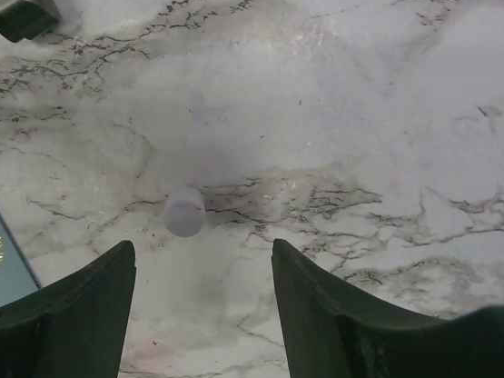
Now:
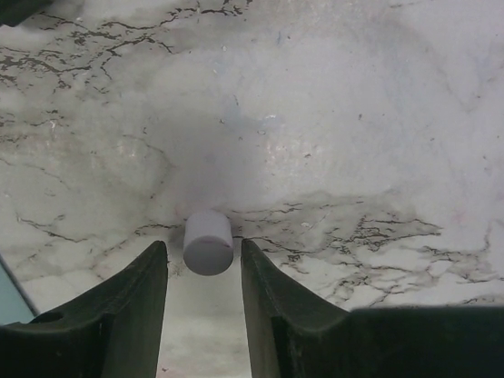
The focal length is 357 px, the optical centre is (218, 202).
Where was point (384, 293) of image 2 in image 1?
[342, 259]
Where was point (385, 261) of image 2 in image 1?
[338, 228]
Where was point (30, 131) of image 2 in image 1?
[39, 124]
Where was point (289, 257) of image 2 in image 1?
[256, 227]
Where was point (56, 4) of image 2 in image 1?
[61, 25]
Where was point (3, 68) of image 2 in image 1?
[19, 75]
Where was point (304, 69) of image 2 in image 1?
[252, 67]
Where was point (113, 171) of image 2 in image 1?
[105, 155]
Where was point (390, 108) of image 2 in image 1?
[323, 95]
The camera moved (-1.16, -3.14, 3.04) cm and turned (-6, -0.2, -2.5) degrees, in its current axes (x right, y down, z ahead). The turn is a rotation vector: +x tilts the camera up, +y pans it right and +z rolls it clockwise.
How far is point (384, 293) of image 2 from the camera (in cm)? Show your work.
Same point in image 1: (342, 259)
Lens distortion: small
Without the rotation = (342, 259) rotated by (6, 0.2, 2.5) degrees = (340, 227)
Shift in y = 227 - 293 = -66 px
Pixels from centre = 227 - 202 = 25 px
Depth = (focal length × move down - pixels from centre × move ahead) / shift = (357 × (-3.14) - 25 × 3.04) / (-66) = (-1120.98 - 76) / (-66) = -1196.98 / (-66) = 18.1 cm
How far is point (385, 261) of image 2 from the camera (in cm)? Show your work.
Same point in image 1: (338, 228)
Lens distortion: small
Without the rotation = (338, 228) rotated by (6, 0.2, 2.5) degrees = (339, 196)
Shift in y = 196 - 261 = -65 px
Pixels from centre = 196 - 202 = -6 px
Depth = (focal length × move down - pixels from centre × move ahead) / shift = (357 × (-3.14) - (-6) × 3.04) / (-65) = (-1120.98 - (-18.24)) / (-65) = -1102.74 / (-65) = 17.0 cm
